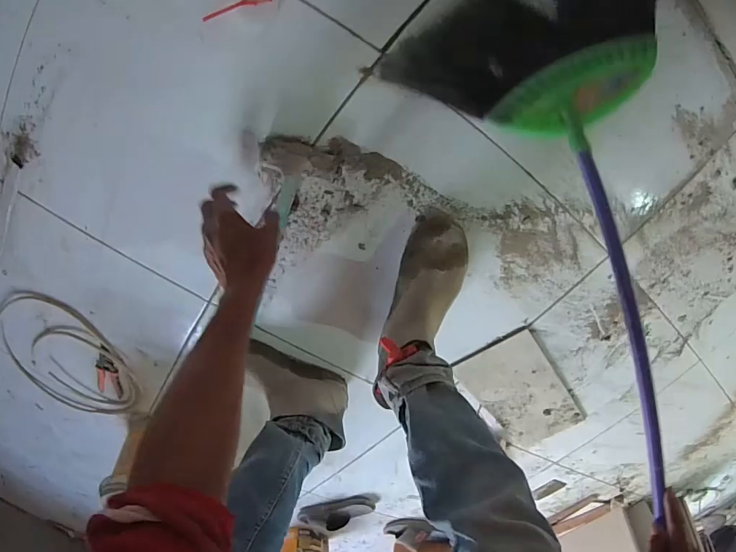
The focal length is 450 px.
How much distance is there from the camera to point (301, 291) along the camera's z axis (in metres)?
0.752

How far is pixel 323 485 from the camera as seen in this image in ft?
3.807

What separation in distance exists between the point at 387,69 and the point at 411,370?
40.0 centimetres

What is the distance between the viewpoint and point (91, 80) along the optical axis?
522 millimetres

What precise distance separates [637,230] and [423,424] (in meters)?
0.507

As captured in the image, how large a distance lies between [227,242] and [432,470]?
13.99 inches

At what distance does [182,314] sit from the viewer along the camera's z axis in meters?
0.783

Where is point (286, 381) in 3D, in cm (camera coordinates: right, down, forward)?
(-15.5, 19.6, 81.8)

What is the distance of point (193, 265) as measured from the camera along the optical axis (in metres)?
0.719

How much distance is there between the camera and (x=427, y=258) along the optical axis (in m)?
0.648

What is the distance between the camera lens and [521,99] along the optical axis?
468 millimetres

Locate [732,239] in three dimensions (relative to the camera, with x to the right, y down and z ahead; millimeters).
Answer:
(730, -88, 682)

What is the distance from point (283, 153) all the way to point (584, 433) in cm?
99.4

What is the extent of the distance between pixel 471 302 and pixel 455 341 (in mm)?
92

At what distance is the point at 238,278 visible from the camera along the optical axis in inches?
19.98

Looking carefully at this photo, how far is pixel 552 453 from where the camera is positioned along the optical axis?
1.082m

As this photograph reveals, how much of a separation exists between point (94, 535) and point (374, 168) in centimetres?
54.6

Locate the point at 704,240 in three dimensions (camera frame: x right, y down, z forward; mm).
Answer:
(645, -80, 685)
